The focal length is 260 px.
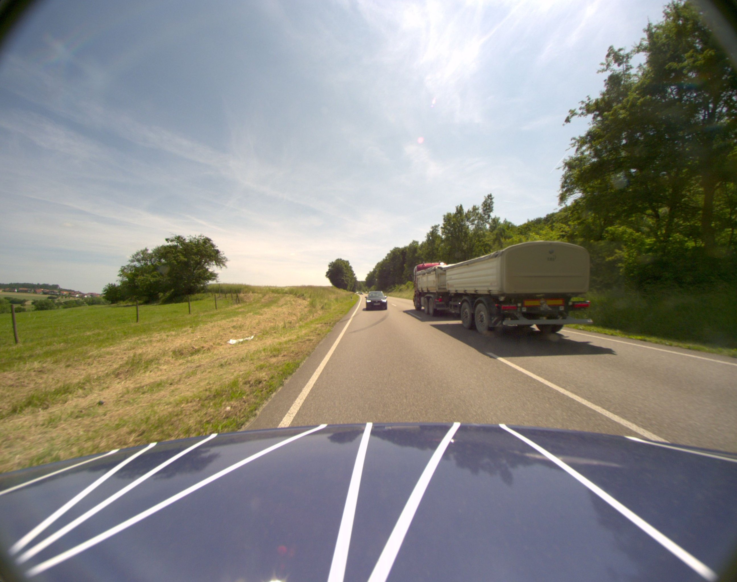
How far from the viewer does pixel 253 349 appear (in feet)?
28.8

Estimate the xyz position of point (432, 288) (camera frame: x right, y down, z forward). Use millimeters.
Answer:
(3421, -290, 14037)

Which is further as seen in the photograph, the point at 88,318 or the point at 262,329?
the point at 88,318

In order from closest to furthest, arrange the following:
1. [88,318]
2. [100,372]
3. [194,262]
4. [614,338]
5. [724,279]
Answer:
[614,338]
[100,372]
[724,279]
[88,318]
[194,262]

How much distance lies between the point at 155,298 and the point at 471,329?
6855 centimetres

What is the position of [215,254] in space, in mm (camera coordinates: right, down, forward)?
(-25068, -6318, 41972)

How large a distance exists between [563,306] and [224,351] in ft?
34.6

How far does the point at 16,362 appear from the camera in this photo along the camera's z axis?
24.2ft

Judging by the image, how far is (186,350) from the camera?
8.74 meters

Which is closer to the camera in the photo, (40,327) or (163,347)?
(163,347)

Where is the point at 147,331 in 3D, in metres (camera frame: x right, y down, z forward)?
(-9.86, 1.67, 11.47)

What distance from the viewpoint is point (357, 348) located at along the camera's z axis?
7.61 m

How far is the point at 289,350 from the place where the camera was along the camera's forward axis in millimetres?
7473

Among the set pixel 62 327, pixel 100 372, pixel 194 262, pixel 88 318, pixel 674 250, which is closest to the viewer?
pixel 674 250

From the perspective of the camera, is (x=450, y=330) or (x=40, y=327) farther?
(x=40, y=327)

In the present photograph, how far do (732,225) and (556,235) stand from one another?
42.3 feet

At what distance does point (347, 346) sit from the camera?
7.92 m

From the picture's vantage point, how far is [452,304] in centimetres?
1217

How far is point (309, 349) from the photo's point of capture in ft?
24.8

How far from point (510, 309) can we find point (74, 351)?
45.2ft

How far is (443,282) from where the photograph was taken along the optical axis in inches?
485

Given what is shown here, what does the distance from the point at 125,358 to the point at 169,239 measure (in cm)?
3760

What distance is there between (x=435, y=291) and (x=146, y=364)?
11919mm
